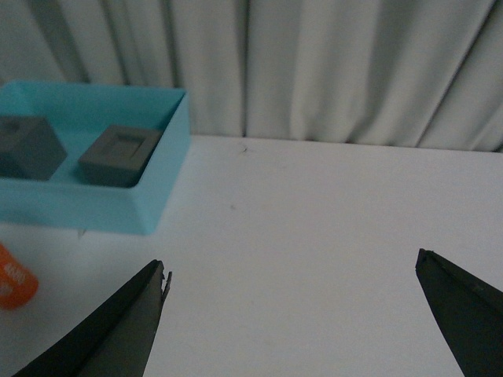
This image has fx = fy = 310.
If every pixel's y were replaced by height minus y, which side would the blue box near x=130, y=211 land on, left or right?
Left

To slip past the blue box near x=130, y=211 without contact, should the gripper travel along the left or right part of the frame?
Right

